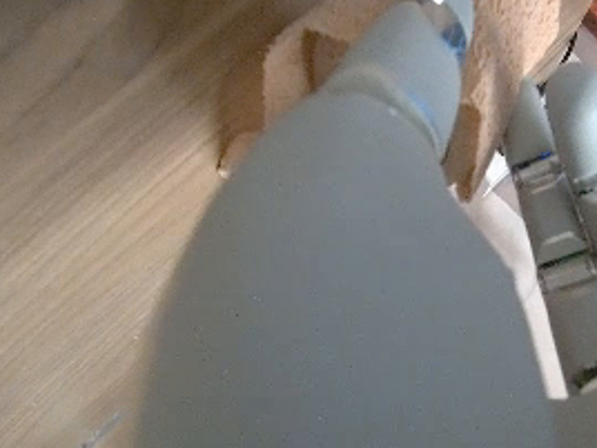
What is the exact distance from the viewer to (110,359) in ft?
1.036

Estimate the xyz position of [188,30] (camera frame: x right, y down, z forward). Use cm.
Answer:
(-2.8, -4.9, 16.0)

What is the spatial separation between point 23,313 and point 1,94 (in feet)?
0.331

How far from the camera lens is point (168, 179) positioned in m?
0.212

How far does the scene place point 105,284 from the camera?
242 millimetres

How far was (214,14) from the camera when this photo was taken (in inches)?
6.35

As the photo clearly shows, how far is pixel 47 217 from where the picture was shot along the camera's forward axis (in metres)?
0.184

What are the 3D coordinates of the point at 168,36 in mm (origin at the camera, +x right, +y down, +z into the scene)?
(-33, -47, 158)

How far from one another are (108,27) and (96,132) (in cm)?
3.4

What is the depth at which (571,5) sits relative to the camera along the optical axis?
0.404 meters

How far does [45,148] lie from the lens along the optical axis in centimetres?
16.2

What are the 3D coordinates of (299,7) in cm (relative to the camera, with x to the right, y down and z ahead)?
(0.3, -6.7, 18.2)

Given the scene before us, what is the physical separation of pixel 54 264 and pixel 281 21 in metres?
0.112

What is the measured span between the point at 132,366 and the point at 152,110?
211 mm

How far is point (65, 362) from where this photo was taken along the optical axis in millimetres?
274

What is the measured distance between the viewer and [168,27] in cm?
15.5
